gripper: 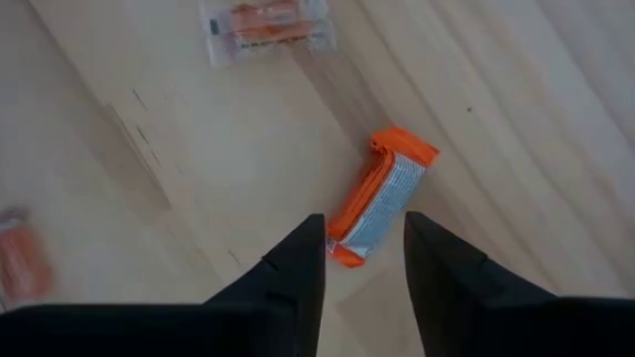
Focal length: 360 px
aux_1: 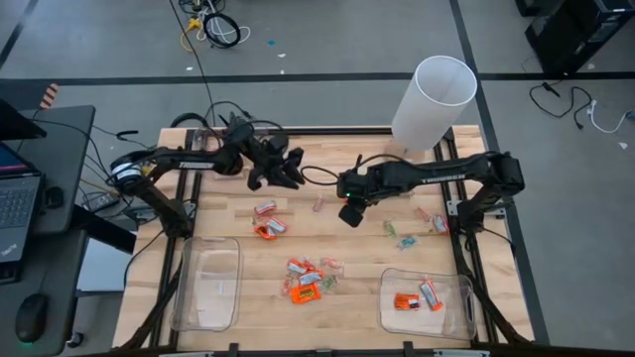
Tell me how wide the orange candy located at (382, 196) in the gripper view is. 0.031 metres
